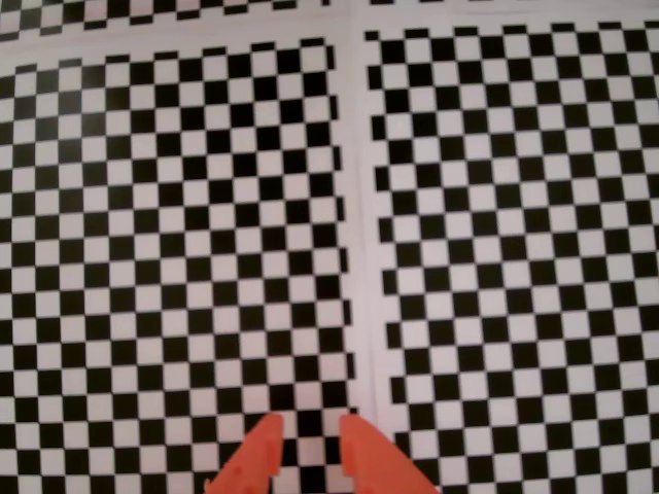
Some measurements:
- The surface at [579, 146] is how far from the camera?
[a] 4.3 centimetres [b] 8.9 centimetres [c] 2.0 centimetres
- b
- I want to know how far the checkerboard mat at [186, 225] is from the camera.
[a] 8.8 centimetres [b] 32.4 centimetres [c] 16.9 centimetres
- a
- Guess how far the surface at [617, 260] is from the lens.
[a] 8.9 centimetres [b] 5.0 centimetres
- a
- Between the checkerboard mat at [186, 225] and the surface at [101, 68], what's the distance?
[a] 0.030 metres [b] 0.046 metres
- b
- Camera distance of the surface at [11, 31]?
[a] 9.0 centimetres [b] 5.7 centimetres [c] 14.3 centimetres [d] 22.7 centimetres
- a
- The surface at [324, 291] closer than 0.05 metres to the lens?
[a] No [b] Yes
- a
